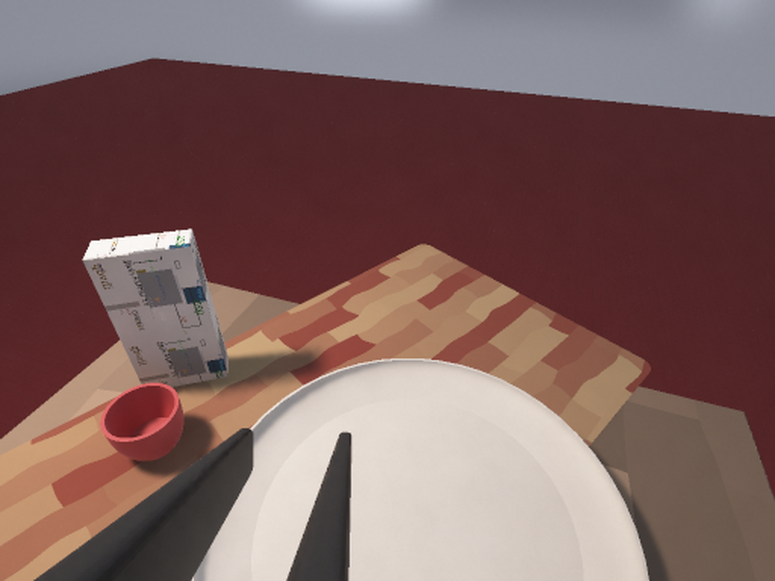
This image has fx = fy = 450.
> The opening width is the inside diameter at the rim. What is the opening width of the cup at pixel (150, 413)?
about 0.043 metres
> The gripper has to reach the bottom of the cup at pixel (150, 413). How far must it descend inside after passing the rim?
about 0.029 metres
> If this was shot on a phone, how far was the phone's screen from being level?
about 53°
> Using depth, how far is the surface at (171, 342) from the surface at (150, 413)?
about 0.053 metres
